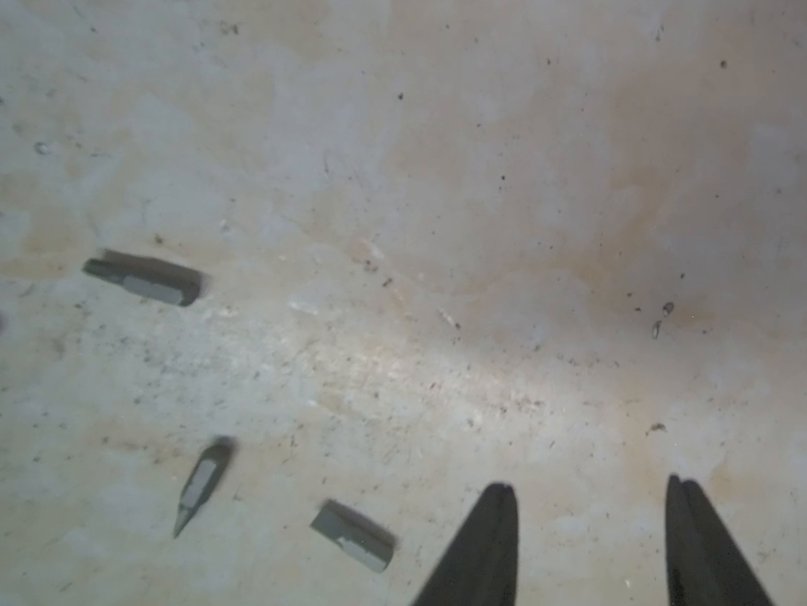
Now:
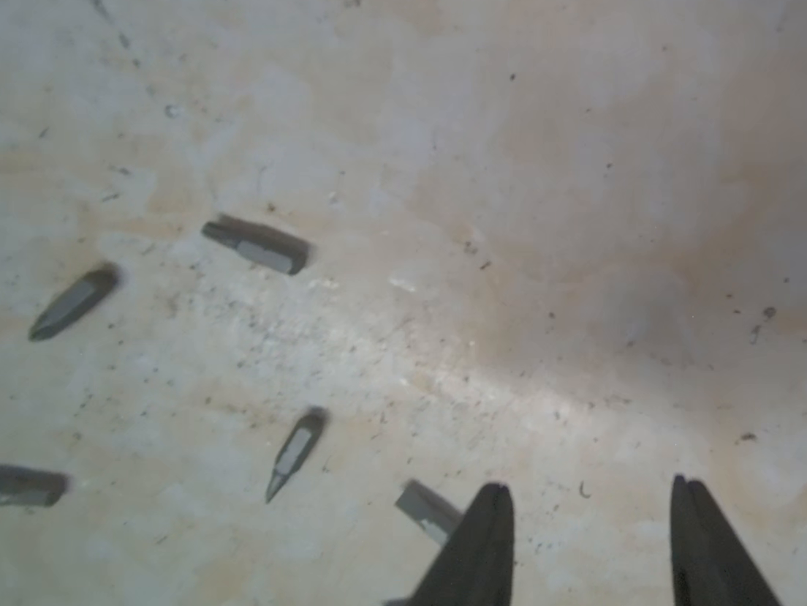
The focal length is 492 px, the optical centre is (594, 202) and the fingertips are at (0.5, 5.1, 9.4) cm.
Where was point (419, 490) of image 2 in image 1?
[336, 509]
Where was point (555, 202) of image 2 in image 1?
[453, 216]
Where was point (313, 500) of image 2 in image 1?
[226, 530]
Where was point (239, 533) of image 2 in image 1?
[149, 571]
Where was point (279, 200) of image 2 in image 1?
[167, 232]
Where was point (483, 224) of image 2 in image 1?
[382, 242]
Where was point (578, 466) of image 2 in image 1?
[495, 470]
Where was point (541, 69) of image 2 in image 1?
[429, 87]
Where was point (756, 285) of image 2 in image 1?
[655, 283]
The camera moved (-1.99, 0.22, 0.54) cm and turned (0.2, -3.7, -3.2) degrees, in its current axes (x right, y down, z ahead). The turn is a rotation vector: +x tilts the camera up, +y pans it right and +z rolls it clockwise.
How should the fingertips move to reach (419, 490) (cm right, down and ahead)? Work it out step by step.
Same point in image 1: (336, 509)
Lens distortion: small
Without the rotation = (336, 509) rotated by (-0.2, 3.7, 3.2) degrees = (359, 488)
Parallax in x = 359 - 419 = -60 px
Pixels from centre = 359 - 594 = -235 px
Depth = (focal length · move right - pixels from centre · move ahead) / parallax = (492 · (-1.99) - (-235) · 0.54) / (-60) = (-979.08 - (-126.9)) / (-60) = -852.18 / (-60) = 14.2 cm
Right of the camera ≈ -5.0 cm
Down from the camera ≈ 7.7 cm
Offset = (right, down, depth) - fingertips = (-5.0, 7.7, 14.2) - (0.5, 5.1, 9.4) = (-5.5, 2.6, 4.8) cm
Between the fingers? no
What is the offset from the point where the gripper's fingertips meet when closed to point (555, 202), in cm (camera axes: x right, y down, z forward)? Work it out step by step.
Same point in image 1: (453, 216)
Lens distortion: small
Without the rotation = (453, 216) rotated by (-0.2, 3.7, 3.2) degrees = (486, 211)
Parallax in x = 486 - 555 = -69 px
Pixels from centre = 486 - 594 = -108 px
Depth = (focal length · move right - pixels from centre · move ahead) / parallax = (492 · (-1.99) - (-108) · 0.54) / (-69) = (-979.08 - (-58.32)) / (-69) = -920.76 / (-69) = 13.3 cm
Right of the camera = (x - centre x) · depth / focal length = (555 - 594) · 13.3 / 492 = -1.1 cm
Down from the camera = (y - centre y) · depth / focal length = (202 - 202) · 13.3 / 492 = 0.0 cm
Offset = (right, down, depth) - fingertips = (-1.1, 0.0, 13.3) - (0.5, 5.1, 9.4) = (-1.6, -5.1, 3.9) cm
Between the fingers? no
